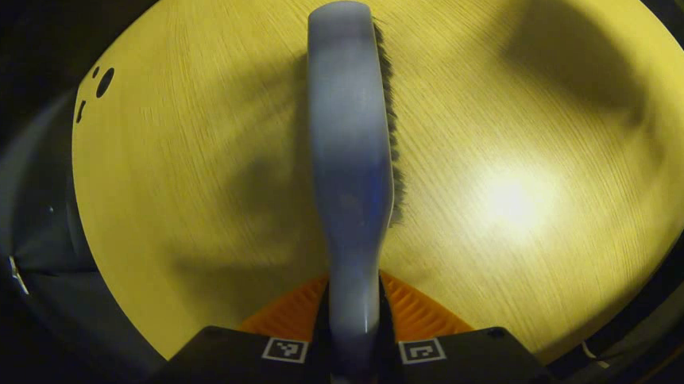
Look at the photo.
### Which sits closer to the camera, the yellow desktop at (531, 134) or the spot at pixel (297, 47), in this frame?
yellow desktop at (531, 134)

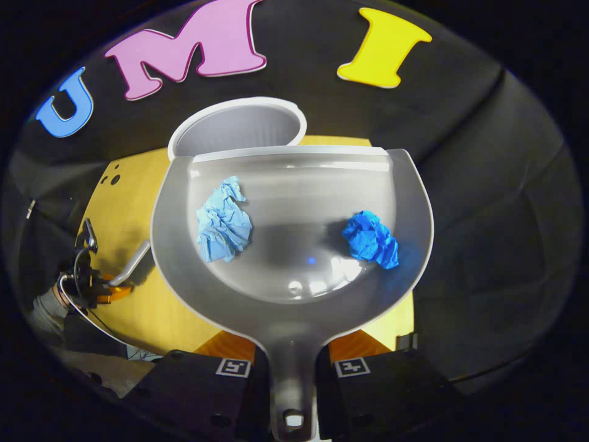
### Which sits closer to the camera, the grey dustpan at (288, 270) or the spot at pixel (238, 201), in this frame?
grey dustpan at (288, 270)

